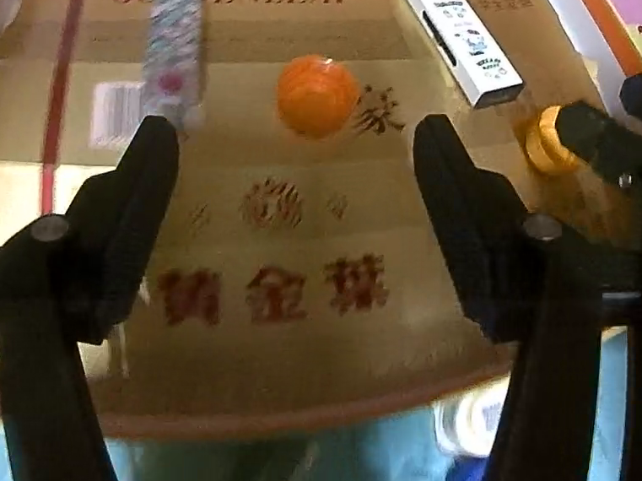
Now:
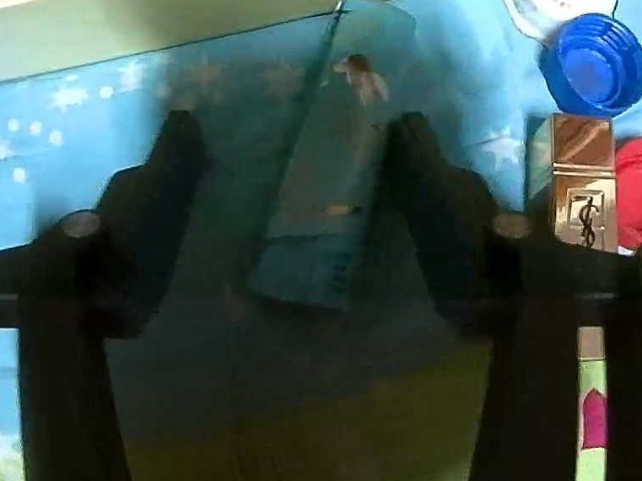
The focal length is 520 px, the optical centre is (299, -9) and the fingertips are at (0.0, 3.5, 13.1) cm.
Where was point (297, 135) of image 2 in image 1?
out of view
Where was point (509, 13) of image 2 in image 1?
[434, 427]
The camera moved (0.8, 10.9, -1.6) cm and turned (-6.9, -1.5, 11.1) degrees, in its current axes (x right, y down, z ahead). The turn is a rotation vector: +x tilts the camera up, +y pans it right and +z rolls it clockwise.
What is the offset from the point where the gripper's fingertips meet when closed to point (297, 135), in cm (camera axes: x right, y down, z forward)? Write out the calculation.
Match in image 1: out of view, so can't triangulate
Estimated depth ≈ 12.5 cm
Right of the camera = (x − centre x) × depth ÷ focal length = (297 − 299) × 12.5 ÷ 520 = 0.0 cm
Down from the camera = (y − centre y) × depth ÷ focal length = (135 − (-9)) × 12.5 ÷ 520 = 3.5 cm
Offset = (right, down, depth) − fingertips = (0.0, 3.5, 12.5) − (0.0, 3.5, 13.1) = (0.0, 0.0, -0.6) cm
Is that point where the fingertips would close? yes
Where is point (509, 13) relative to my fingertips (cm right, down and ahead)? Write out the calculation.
Match in image 1: (434, 427)
Lens distortion: too large to triangulate
Estimated depth ≈ 15.0 cm
Right of the camera ≈ 6.4 cm
Down from the camera ≈ 0.7 cm
Offset = (right, down, depth) − fingertips = (6.4, 0.7, 15.0) − (0.0, 3.5, 13.1) = (6.4, -2.8, 1.9) cm
Is that point where the fingertips would close? no
